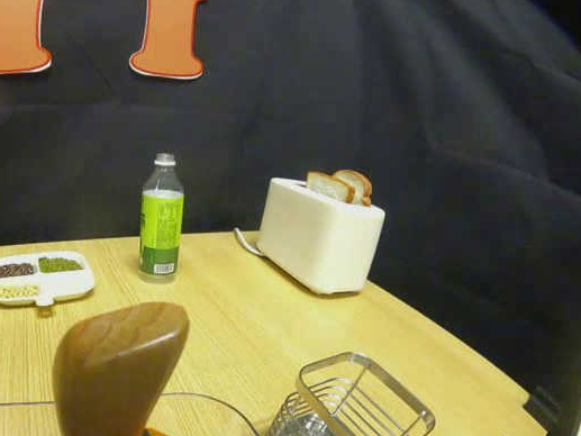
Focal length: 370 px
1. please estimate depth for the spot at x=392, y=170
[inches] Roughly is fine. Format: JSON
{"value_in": 38}
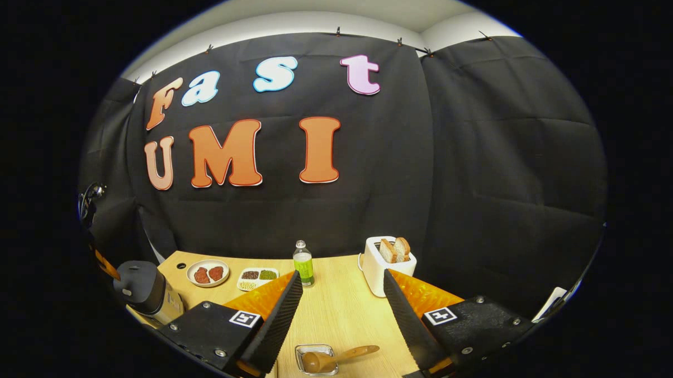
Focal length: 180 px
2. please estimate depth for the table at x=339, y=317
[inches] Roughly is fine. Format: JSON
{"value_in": 15}
